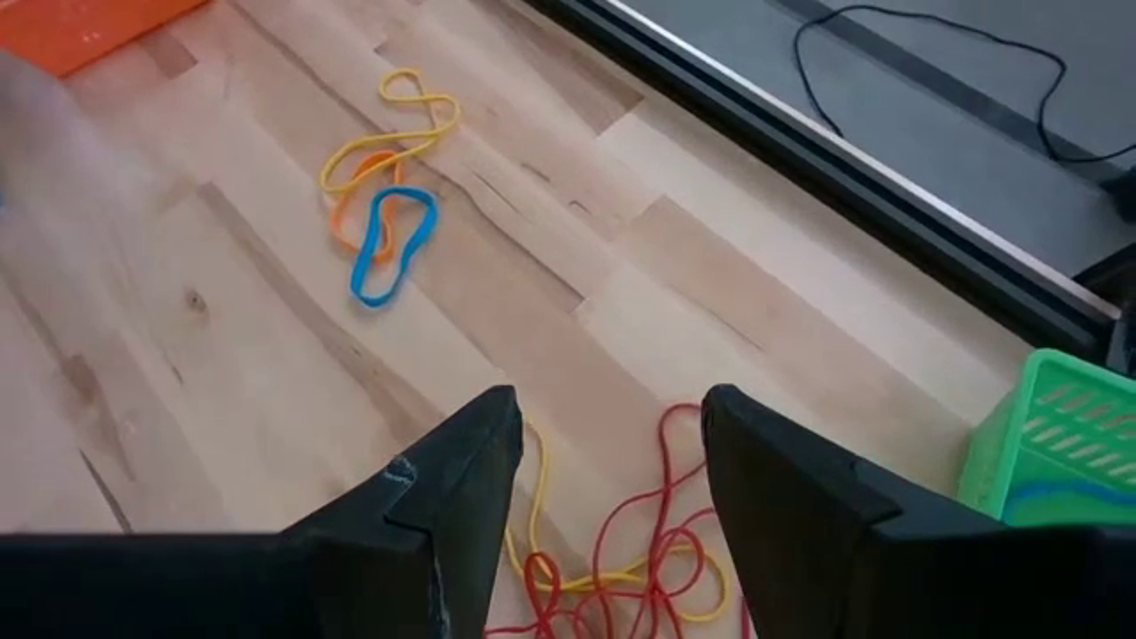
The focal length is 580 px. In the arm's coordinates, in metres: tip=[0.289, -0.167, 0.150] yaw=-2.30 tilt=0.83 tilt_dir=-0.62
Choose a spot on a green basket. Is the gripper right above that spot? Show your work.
Green basket: pixel (1051, 460)
Where the gripper would land: (631, 520)
Offset right in the picture ≈ 0.178 m
Offset up in the picture ≈ 0.022 m
Picture right, in the arm's axes = (cos(yaw), sin(yaw)) = (cos(-2.30), sin(-2.30)) = (-0.666, -0.746)
Picture up, in the arm's axes = (-sin(yaw), cos(yaw)) = (0.746, -0.666)
Move = offset right · picture right + offset up · picture up = 0.178 · (-0.666, -0.746) + 0.022 · (0.746, -0.666) = (-0.102, -0.147) m
Goal = tip + move = (0.289, -0.167) + (-0.102, -0.147) = (0.187, -0.314) m
Length of the move = √((-0.102)² + (-0.147)²) = 0.179 m
Lined up (within 0.02 m)? 0.179 ≥ 0.02, so no
